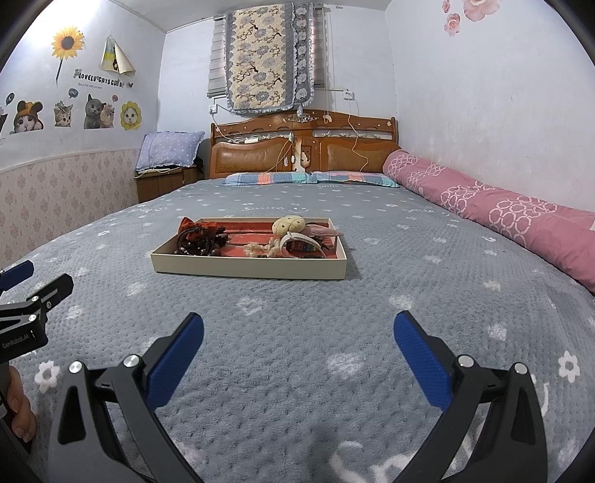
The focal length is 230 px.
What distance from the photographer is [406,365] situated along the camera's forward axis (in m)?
0.174

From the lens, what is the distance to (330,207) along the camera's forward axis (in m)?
0.839

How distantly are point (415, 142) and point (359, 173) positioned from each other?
0.559 metres

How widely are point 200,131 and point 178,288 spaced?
2256mm

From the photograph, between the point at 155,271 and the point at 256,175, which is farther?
the point at 256,175

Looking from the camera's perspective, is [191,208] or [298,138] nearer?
[191,208]

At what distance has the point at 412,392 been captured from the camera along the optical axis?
0.143m

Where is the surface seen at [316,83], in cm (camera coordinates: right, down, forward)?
(18.1, -148.3, 180.3)

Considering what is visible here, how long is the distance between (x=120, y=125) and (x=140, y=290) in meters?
2.128

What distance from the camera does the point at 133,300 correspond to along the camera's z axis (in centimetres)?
27.1

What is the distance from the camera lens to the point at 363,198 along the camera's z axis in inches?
41.82

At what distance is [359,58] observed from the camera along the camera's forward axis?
5.602ft

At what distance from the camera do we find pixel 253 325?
0.815 feet

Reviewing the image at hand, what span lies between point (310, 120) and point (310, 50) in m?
0.760

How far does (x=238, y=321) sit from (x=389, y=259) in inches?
11.40

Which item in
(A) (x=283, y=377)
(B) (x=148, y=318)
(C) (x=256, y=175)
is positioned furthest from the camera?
(C) (x=256, y=175)

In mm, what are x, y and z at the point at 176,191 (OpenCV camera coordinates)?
(-856, -358, 1447)

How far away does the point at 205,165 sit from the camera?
2.071 m

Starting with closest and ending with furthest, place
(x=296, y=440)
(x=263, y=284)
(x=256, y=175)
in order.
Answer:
(x=296, y=440) → (x=263, y=284) → (x=256, y=175)

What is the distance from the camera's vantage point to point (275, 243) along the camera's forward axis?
0.396 metres

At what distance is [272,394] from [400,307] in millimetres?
192

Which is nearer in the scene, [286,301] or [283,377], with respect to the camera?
[283,377]

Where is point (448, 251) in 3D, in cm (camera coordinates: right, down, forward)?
(32.9, 2.1, 42.6)
